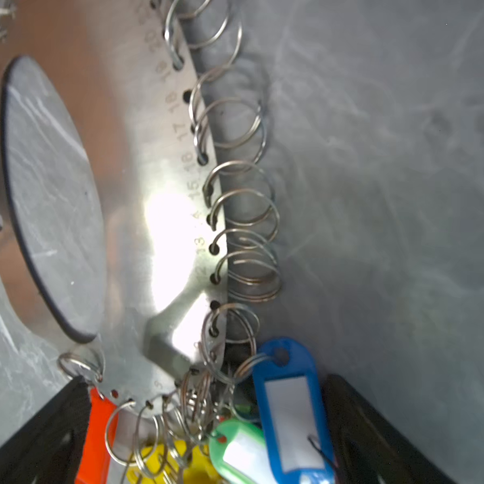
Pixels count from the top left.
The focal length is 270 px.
### Which way does the red tag seen at (97, 436) slide in the picture if it's pulled toward the blue tag seen at (289, 410), right or left?
right

### Which side of the red tag seen at (97, 436), right or left from the camera's view, can a gripper come in from sideways with no risk of bumping the blue tag seen at (289, 410)?
left

